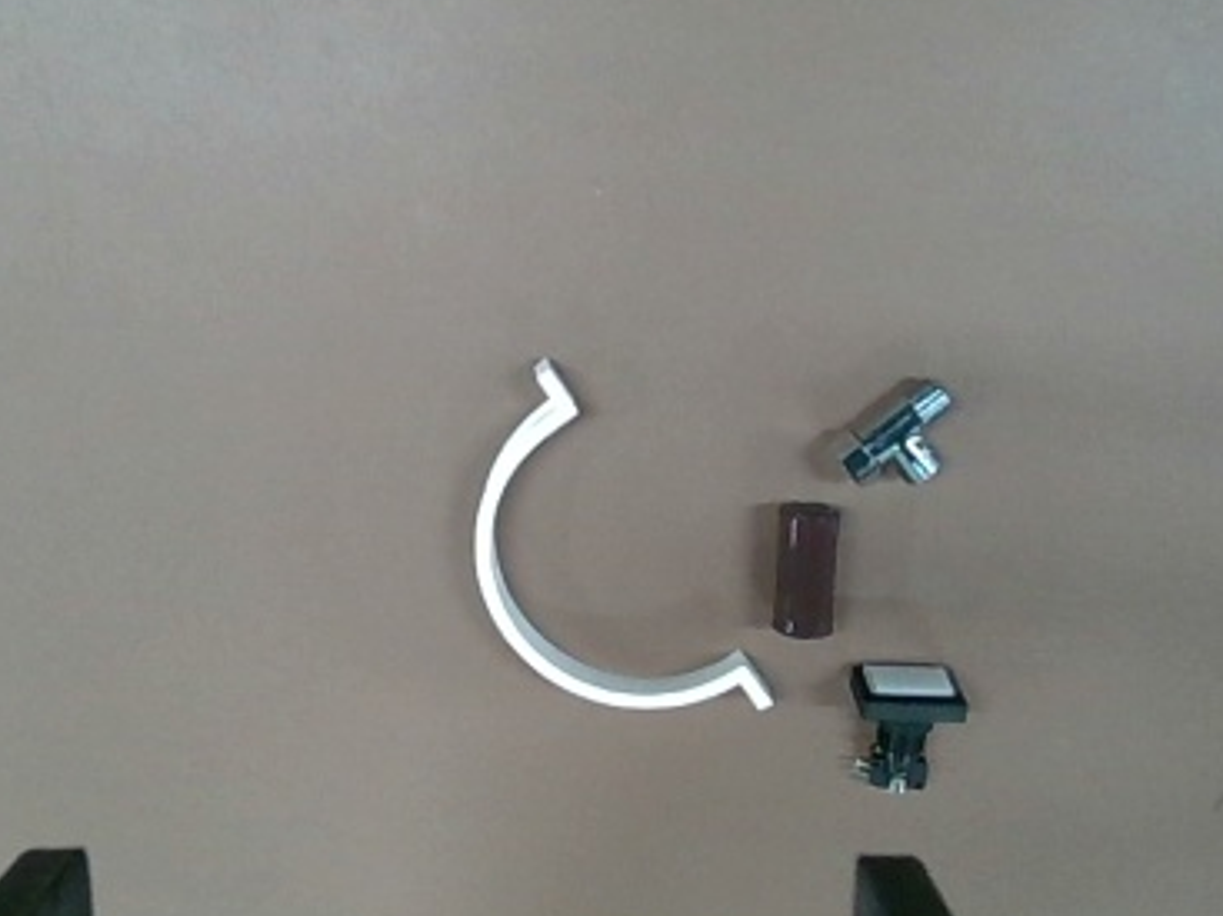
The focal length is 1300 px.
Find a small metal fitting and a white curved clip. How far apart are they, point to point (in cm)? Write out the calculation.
Small metal fitting: pixel (888, 441), depth ~ 59.9 cm
White curved clip: pixel (568, 674), depth ~ 62.8 cm
Difference across the image ~ 18.6 cm
Depth difference = 62.8 - 59.9 = 2.9 cm
Total distance = sqrt(difference across the image**2 + depth difference**2) = sqrt(18.6**2 + 2.9**2) = 18.8 cm
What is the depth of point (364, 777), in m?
0.66
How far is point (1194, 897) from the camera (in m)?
0.66
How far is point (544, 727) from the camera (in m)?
0.66
